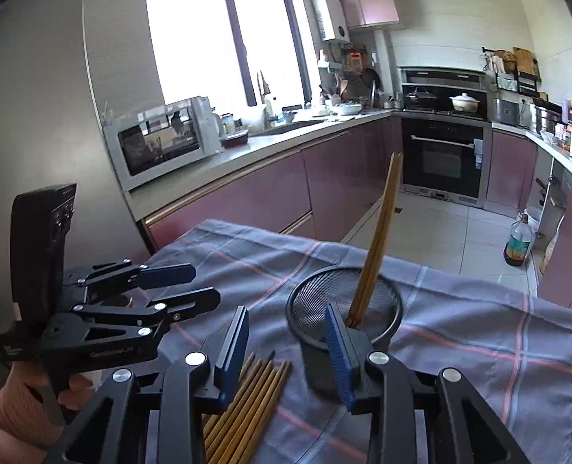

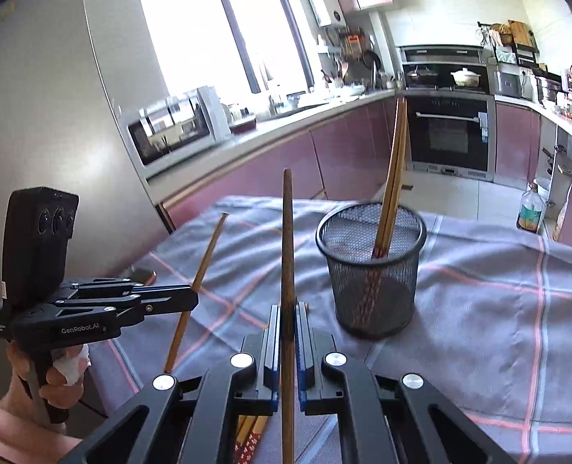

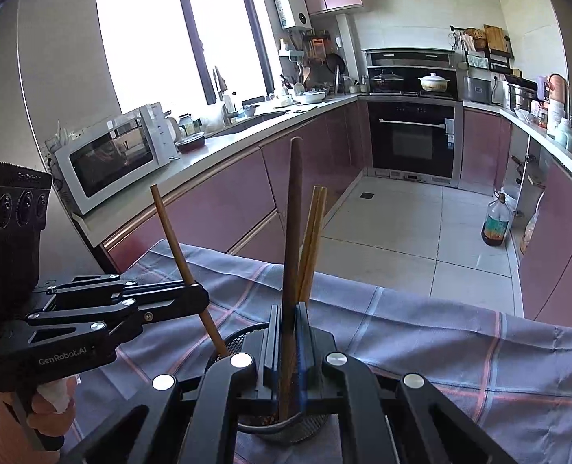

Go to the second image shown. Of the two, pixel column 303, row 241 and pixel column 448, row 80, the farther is pixel column 448, row 80.
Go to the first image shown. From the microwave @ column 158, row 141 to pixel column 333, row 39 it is 2.056m.
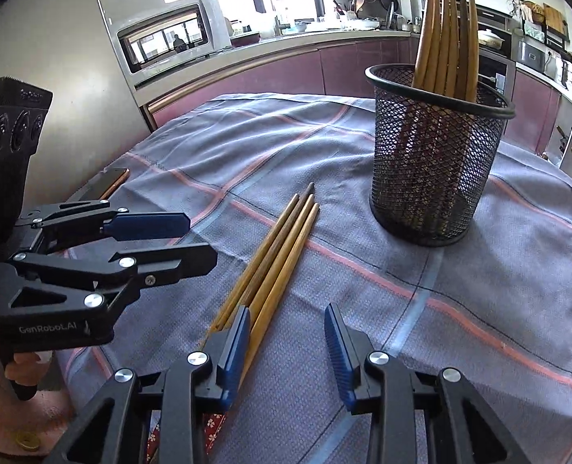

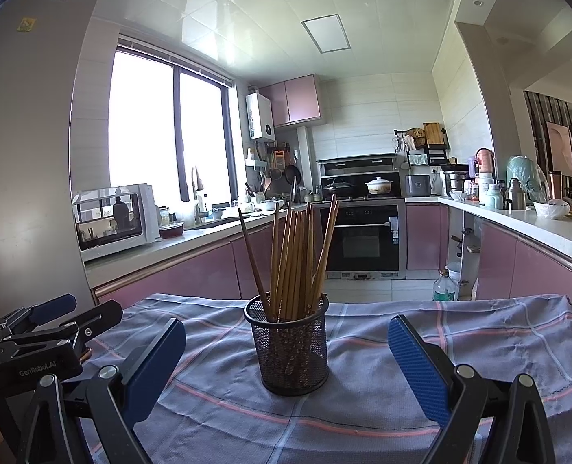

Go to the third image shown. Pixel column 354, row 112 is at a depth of 1.927m.
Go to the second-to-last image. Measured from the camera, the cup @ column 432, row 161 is 0.109m away.
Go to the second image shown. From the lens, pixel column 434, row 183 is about 1.862m away.
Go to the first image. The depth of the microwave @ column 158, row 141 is 0.747m.
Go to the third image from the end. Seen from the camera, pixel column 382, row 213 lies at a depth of 1.742m.
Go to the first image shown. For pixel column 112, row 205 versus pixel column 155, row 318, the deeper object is pixel column 112, row 205.
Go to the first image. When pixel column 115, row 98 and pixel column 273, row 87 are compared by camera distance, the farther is pixel column 273, row 87.
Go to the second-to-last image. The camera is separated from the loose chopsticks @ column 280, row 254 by 0.155m.
